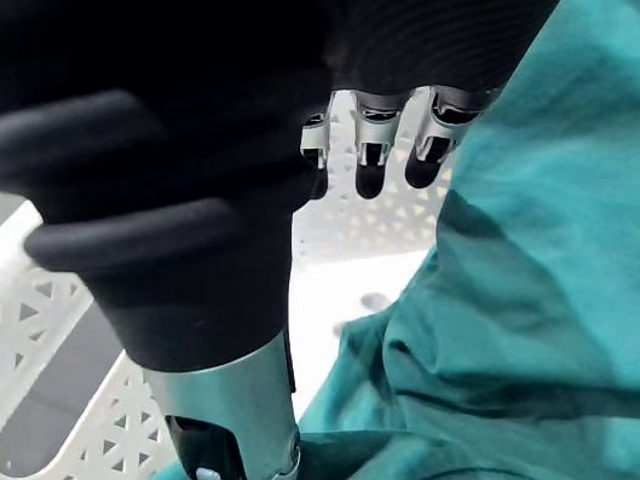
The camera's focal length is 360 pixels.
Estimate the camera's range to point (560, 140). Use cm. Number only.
15.0

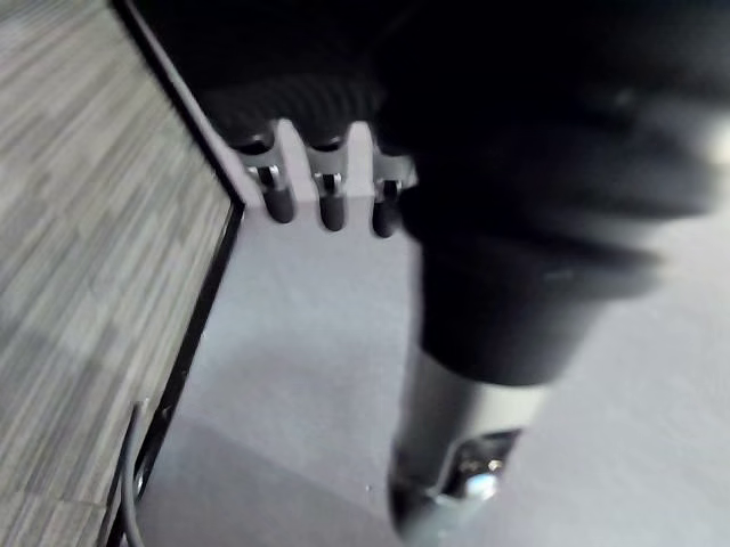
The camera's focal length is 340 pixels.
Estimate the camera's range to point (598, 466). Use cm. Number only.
63.3

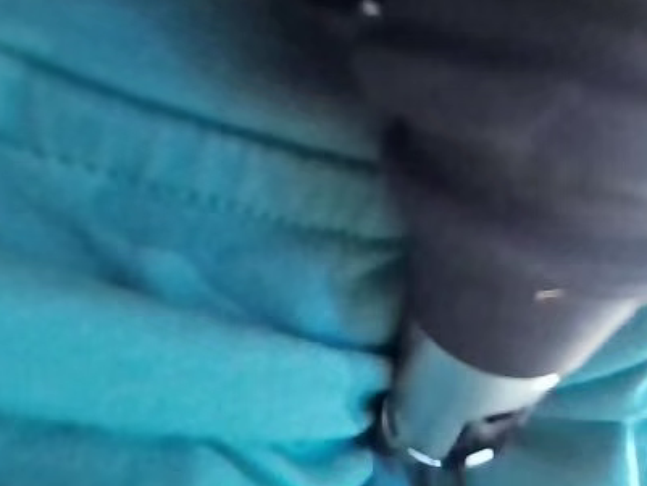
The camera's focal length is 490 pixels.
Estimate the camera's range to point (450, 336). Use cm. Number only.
7.5

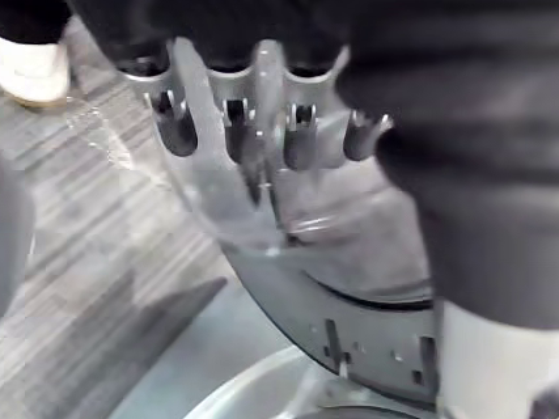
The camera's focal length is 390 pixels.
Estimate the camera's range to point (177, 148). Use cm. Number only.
17.6

